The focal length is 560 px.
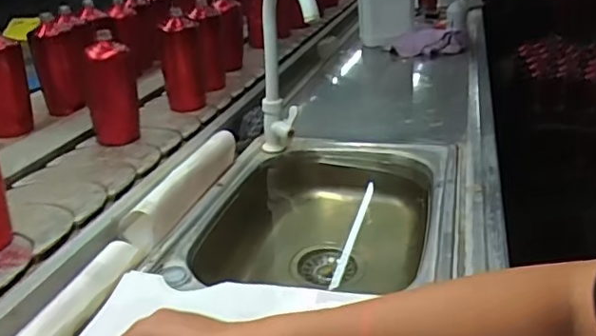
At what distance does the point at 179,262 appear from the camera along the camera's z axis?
0.677 m

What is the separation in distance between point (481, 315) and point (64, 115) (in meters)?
1.063

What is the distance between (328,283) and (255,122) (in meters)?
0.417

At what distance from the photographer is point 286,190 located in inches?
39.29

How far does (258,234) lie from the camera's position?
0.960m

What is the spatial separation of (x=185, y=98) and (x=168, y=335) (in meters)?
0.873

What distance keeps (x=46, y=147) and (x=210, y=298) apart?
23.15 inches

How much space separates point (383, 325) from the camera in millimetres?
393

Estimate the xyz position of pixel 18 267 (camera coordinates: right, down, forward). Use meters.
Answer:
(-0.314, 0.112, 0.628)

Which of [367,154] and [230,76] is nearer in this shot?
[367,154]

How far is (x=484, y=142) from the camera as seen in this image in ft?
3.083

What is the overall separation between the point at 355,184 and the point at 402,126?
0.177m

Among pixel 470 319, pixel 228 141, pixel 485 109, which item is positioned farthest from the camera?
pixel 485 109

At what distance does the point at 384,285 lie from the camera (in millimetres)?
758

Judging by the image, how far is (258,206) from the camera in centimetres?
96.6

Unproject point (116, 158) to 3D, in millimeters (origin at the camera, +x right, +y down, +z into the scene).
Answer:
(-308, -16, 947)

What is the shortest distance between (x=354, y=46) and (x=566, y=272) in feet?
5.943

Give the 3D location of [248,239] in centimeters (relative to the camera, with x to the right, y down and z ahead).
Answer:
(-8.3, 11.9, 94.7)

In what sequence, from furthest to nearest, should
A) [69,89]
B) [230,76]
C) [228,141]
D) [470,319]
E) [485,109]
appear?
1. [230,76]
2. [69,89]
3. [485,109]
4. [228,141]
5. [470,319]

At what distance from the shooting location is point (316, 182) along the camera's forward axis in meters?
1.012

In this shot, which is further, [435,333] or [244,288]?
[244,288]

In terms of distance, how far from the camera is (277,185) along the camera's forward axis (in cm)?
99.9

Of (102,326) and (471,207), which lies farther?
(471,207)
